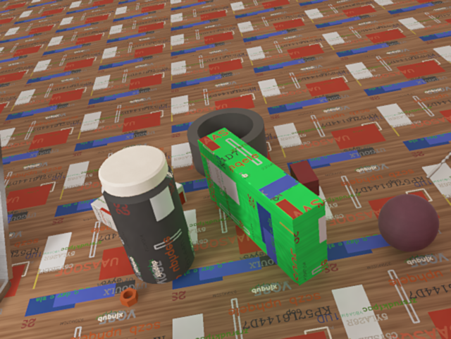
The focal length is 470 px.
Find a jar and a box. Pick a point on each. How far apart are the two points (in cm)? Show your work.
Jar: at (147, 213), depth ~ 43.1 cm
Box: at (266, 205), depth ~ 44.5 cm
Gap across the image ~ 11.0 cm
Depth gap = 44.5 - 43.1 = 1.4 cm
Total distance = sqrt(gap across the image**2 + depth gap**2) = sqrt(11.0**2 + 1.4**2) = 11.1 cm
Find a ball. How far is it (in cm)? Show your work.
Position in the image: (408, 222)
Edges: (387, 201), (429, 244)
Apparent span = sqrt((429 - 387)**2 + (244 - 201)**2) = 60 px
True span ~ 5.5 cm
Distance = focal length * true span / apparent span = 470 * 5.5 / 60 = 43.1 cm
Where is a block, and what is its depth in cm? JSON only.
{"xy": [305, 176], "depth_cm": 56.0}
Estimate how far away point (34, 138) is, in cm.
79.5
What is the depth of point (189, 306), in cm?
46.5
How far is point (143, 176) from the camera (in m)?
0.419
